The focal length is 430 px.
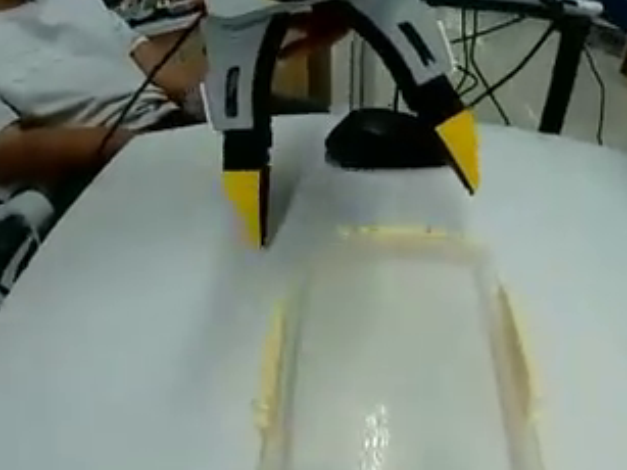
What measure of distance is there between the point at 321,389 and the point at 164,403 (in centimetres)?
7.4

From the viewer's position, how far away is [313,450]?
0.506ft

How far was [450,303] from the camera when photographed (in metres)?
0.211

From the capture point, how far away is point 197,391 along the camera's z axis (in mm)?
184

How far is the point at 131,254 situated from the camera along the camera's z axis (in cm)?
27.5

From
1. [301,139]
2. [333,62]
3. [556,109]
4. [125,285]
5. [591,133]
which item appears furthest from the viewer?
[591,133]

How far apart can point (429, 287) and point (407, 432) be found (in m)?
0.087

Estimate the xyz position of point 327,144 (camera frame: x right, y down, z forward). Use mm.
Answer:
(9, -72, 335)

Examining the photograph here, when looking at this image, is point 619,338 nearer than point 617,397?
No

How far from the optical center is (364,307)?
0.701 ft

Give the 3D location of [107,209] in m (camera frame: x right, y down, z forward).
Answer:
(-0.170, -0.032, 0.331)

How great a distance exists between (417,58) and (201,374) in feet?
0.604

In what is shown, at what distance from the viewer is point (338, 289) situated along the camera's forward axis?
8.87 inches

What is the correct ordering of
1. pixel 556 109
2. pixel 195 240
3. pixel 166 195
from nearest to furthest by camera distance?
pixel 195 240
pixel 166 195
pixel 556 109

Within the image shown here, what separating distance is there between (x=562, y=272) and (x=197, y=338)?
21.0cm

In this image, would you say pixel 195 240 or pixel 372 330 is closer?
pixel 372 330

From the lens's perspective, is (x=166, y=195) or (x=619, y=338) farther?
(x=166, y=195)

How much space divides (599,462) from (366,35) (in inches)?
9.21

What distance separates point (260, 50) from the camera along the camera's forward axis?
208 mm

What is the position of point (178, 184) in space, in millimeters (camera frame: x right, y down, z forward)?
(-109, -46, 341)

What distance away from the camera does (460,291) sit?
0.713ft

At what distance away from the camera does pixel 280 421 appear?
0.544ft

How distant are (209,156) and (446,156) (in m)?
0.227
